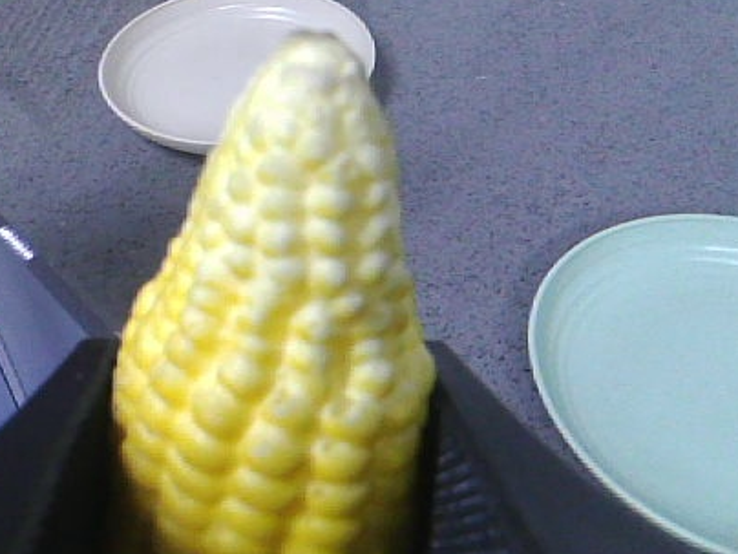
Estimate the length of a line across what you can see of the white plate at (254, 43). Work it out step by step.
Physical size ≈ 19.8 cm
Edge pixels: (115, 110), (339, 3)
Size in pixels = √((339 - 115)² + (110 - 3)²) = 248 px
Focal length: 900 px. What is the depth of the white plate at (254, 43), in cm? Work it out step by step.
Distance = focal length · physical size / size in pixels = 900 · 19.8 / 248 = 71.9 cm
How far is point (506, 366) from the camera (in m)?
0.485
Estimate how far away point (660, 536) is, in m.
0.076
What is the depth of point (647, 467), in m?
0.424
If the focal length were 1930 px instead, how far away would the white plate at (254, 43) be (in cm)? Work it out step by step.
Distance = focal length · physical size / size in pixels = 1930 · 19.8 / 248 = 154.1 cm
